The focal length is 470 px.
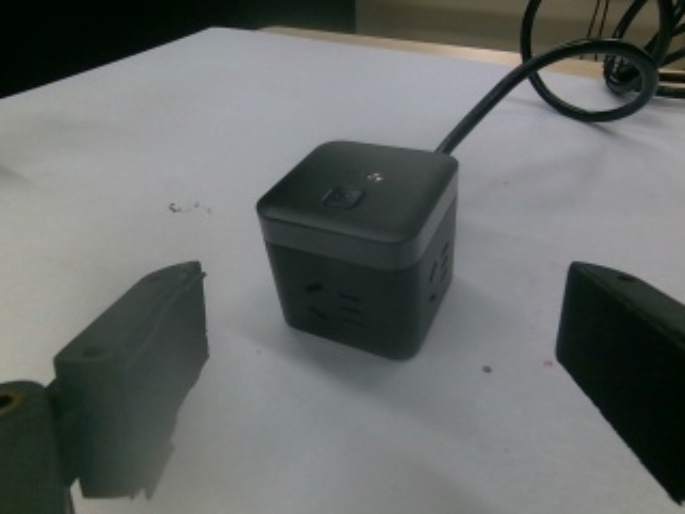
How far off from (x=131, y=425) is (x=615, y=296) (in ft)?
0.265

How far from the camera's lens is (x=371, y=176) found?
0.167 meters

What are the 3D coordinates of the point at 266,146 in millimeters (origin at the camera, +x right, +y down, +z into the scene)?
(-54, -78, 328)

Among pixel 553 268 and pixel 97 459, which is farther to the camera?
pixel 553 268

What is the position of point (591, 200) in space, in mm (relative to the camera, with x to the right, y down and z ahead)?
(129, -29, 240)

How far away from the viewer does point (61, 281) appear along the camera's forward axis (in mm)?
233

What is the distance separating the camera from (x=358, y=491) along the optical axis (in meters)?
0.140

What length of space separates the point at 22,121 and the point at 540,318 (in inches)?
18.39

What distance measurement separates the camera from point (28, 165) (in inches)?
13.57

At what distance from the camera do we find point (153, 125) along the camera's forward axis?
381mm

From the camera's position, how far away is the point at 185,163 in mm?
320

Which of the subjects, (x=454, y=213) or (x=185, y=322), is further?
(x=454, y=213)

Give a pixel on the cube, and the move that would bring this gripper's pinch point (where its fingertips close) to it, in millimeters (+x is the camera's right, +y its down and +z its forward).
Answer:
(358, 247), offset (-3, -9, 34)

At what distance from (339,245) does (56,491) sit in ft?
0.358

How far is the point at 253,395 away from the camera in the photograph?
17.0 cm

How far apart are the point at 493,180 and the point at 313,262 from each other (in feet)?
0.487

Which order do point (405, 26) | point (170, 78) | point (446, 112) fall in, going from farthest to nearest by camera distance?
point (405, 26) → point (170, 78) → point (446, 112)

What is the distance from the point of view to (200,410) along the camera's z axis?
0.167 meters
